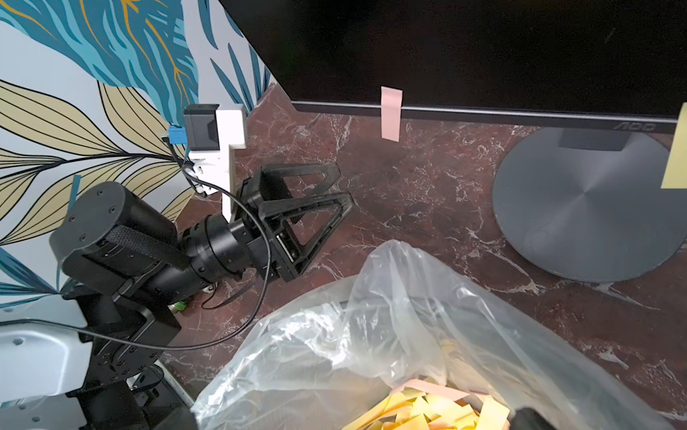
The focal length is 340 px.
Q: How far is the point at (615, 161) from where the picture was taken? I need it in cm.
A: about 39.4 cm
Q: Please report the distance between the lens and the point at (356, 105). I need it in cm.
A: about 35.0 cm
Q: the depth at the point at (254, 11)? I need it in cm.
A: about 28.1 cm
